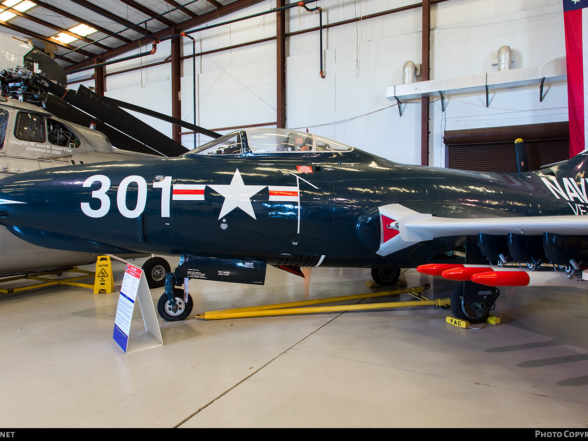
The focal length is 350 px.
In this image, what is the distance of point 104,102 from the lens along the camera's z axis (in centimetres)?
751

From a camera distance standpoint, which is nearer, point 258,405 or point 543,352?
point 258,405

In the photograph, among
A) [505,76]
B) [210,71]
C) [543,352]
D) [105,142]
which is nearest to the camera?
[543,352]

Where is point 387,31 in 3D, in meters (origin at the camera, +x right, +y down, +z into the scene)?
(3.25, -6.52, 11.77)

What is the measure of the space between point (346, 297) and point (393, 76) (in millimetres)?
9111

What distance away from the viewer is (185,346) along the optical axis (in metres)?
3.80

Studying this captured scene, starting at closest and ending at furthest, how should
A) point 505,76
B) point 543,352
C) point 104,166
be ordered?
point 543,352 < point 104,166 < point 505,76

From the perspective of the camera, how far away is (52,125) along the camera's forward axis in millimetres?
6546

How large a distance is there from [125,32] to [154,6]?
2.84 metres

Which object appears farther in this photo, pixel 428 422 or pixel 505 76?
pixel 505 76

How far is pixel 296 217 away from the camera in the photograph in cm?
418

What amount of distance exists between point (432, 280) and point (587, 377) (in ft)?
14.8

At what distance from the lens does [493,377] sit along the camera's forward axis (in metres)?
2.86

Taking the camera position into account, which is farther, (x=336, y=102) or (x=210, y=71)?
(x=210, y=71)

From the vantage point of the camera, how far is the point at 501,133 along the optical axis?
9827 mm

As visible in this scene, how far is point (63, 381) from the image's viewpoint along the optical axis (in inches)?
120

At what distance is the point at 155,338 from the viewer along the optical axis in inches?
157

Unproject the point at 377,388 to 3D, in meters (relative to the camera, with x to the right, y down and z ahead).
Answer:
(0.67, 1.33, 2.72)

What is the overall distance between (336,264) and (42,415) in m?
3.20

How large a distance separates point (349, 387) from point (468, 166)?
9.84 m

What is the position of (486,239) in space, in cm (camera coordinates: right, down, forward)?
(214, 21, 367)

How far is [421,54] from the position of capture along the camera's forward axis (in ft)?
36.9

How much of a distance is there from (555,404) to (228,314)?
361cm
